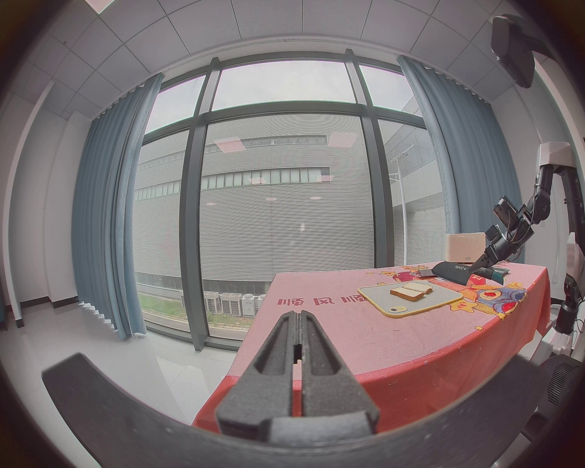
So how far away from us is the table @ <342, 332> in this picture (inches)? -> 9.8 in
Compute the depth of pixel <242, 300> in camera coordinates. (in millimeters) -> 1189 mm
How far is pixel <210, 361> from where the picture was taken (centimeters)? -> 91.2 cm
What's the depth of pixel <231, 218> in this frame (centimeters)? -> 119.3 cm
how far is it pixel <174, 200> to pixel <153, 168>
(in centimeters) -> 48.7 cm
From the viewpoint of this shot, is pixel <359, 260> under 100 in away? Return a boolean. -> true
